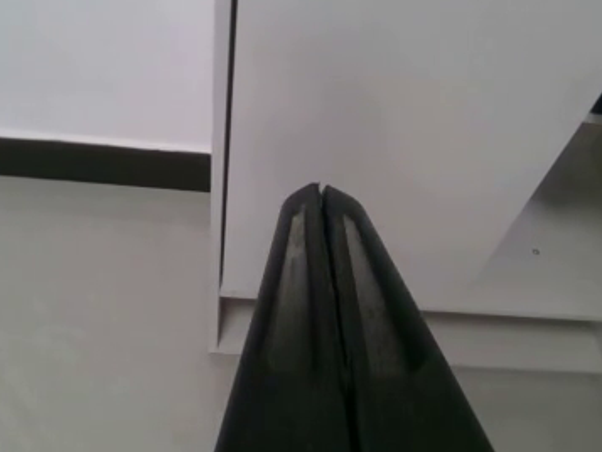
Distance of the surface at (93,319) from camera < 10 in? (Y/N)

N

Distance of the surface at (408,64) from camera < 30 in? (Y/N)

Y

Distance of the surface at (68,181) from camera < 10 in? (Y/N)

N

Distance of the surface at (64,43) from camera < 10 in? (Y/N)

N

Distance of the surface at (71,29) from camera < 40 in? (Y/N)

Y

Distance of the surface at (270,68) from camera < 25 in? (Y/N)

Y

